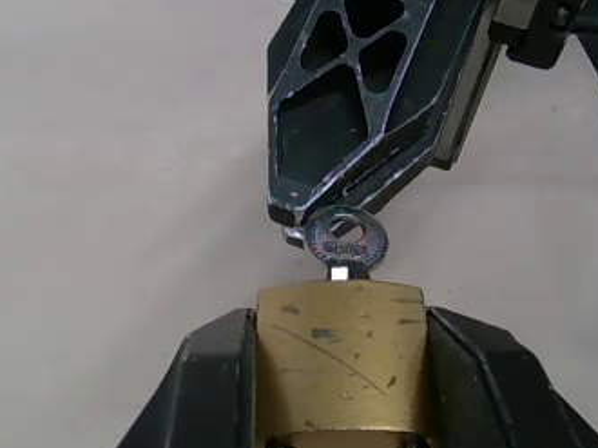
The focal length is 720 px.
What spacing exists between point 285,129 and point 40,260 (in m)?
0.178

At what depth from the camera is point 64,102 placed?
332 mm

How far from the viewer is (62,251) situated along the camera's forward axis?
266 millimetres

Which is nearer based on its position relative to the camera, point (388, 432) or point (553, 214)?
point (388, 432)

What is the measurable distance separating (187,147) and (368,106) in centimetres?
21.0

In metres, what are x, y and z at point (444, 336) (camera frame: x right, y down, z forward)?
(0.019, 0.015, 0.092)

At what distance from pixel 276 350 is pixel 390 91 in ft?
0.147

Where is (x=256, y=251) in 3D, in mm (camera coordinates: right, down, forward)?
(-16, 11, 272)

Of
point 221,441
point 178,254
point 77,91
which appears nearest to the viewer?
point 221,441

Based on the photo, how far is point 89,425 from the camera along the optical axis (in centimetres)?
21.5

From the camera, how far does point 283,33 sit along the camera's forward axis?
123 millimetres

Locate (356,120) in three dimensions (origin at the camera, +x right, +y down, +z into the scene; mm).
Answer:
(9, -16, 112)

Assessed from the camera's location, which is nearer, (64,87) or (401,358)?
(401,358)

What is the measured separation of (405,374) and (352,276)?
0.76 inches

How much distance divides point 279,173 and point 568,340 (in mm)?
176

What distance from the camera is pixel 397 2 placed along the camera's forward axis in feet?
0.391

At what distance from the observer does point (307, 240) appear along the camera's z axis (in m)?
0.109

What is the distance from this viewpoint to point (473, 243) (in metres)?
0.279

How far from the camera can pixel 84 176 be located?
11.66 inches

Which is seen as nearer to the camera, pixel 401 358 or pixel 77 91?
pixel 401 358

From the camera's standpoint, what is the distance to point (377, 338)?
0.310 ft

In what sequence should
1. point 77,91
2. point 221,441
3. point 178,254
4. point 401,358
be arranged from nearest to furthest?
point 221,441 → point 401,358 → point 178,254 → point 77,91
